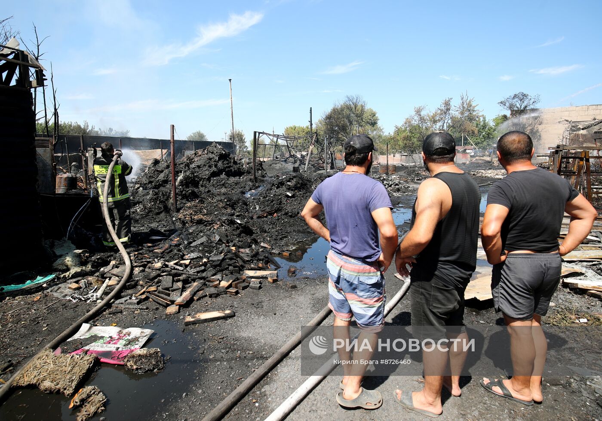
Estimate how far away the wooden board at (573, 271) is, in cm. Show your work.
Edges: (560, 275), (582, 271)
Actual size ~ 33.1 cm
Size in pixels = sqrt((582 - 560)**2 + (275 - 271)**2) = 22 px
Focal length ~ 320 px
Depth = focal length * actual size / size in pixels = 320 * 33.1 / 22 = 481.5 cm
